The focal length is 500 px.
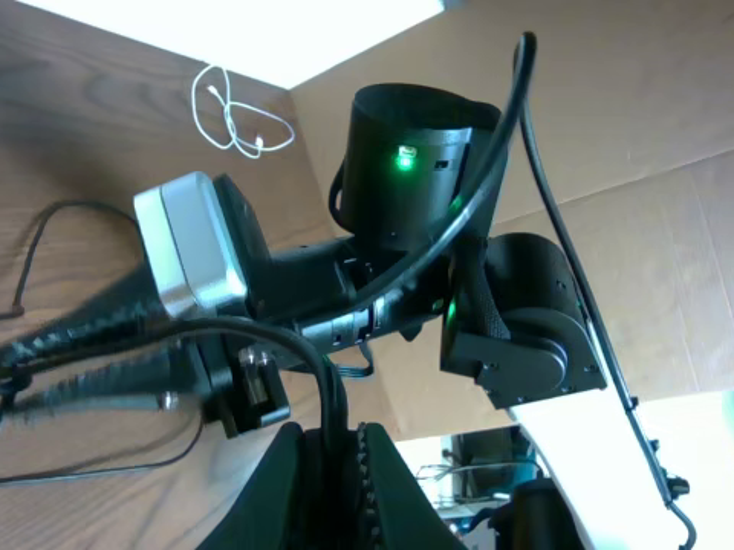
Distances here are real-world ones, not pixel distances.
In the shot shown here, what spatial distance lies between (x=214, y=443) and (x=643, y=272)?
769mm

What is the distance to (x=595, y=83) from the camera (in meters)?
0.879

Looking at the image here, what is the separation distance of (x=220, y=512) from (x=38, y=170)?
1.403ft

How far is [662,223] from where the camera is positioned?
88.4 cm

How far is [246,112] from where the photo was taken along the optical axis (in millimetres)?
884

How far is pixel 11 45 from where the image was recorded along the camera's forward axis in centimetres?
47.6

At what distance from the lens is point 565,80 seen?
2.925 feet

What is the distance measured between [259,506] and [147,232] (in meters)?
0.106

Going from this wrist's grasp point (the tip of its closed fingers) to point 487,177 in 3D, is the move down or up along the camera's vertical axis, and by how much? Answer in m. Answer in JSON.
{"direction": "up", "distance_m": 0.074}

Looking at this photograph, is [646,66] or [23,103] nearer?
[23,103]

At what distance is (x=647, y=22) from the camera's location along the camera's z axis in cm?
84.0

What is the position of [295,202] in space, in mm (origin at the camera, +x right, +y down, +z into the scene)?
(-140, -141, 961)

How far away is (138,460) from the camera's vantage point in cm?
48.9

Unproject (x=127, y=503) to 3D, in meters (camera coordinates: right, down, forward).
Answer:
(-0.232, 0.222, 0.464)

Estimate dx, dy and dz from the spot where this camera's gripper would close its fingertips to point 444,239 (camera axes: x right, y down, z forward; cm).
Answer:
(4.0, -4.9, 11.7)

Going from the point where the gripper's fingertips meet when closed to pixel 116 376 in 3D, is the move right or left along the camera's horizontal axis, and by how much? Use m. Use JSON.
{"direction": "left", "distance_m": 0.091}

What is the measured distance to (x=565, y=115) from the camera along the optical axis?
90.1cm

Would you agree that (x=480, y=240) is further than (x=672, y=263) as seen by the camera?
No

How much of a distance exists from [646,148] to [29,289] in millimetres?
926

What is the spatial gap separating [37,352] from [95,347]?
22 millimetres

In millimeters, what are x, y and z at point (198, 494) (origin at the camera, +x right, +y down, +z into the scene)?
(-192, 249, 549)

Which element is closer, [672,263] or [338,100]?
[672,263]

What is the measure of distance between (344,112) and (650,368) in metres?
0.761

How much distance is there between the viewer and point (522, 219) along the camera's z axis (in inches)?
38.01

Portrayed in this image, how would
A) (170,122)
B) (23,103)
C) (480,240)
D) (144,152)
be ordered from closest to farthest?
(480,240), (23,103), (144,152), (170,122)

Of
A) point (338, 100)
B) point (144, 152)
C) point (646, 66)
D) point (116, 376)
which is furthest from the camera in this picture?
point (338, 100)

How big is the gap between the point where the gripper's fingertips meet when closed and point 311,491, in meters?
0.015
